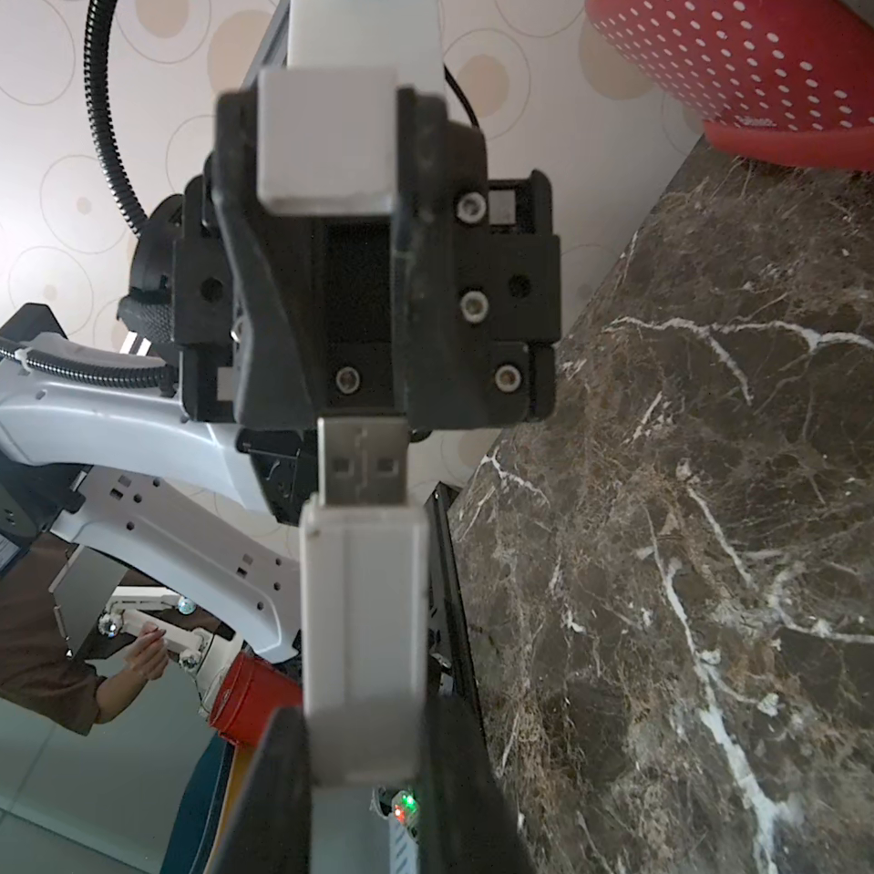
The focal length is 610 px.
Pushing the red toaster to the white usb drive moves it, in depth from the camera, closer
If the white usb drive were picked up and set down at the red toaster, it would have traveled across the image to the right.
toward the cover near (324, 143), the camera-relative depth direction for the red toaster: closer
